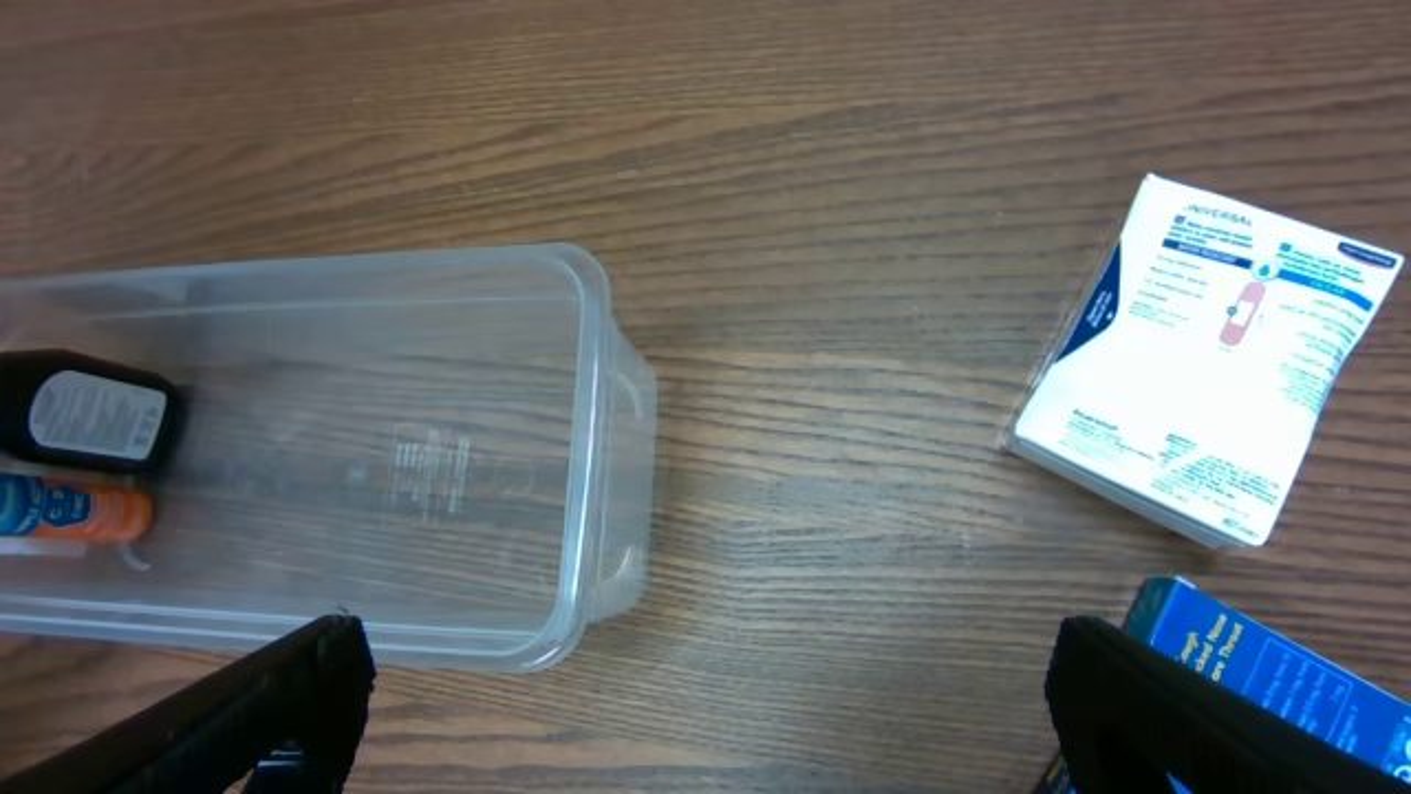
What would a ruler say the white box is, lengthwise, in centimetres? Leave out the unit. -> 11.1
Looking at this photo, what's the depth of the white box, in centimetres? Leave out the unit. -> 23.4
